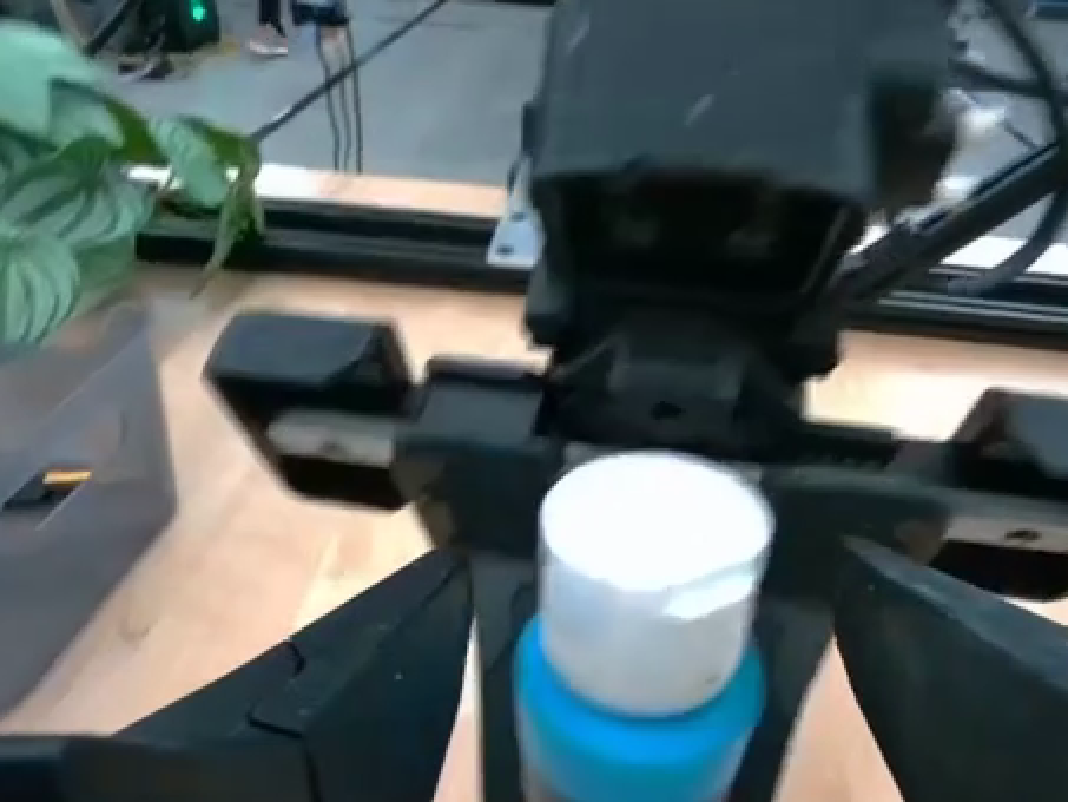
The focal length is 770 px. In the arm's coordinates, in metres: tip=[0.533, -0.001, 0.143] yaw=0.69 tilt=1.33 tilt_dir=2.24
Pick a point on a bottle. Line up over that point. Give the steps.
Bottle: at (647, 619)
Where the gripper would land: (647, 566)
Offset right in the picture ≈ -0.003 m
Offset up in the picture ≈ -0.024 m
Picture right, in the arm's axes = (cos(yaw), sin(yaw)) = (cos(0.69), sin(0.69)) = (0.771, 0.637)
Picture up, in the arm's axes = (-sin(yaw), cos(yaw)) = (-0.637, 0.771)
Move = offset right × picture right + offset up × picture up = -0.003 × (0.771, 0.637) + (-0.024) × (-0.637, 0.771) = (0.013, -0.020) m
Target = tip + move = (0.533, -0.001) + (0.013, -0.020) = (0.546, -0.021) m
Length of the move = √(0.013² + (-0.020)²) = 0.024 m
Lined up to begin with (within 0.02 m)? 0.024 ≥ 0.02, so no
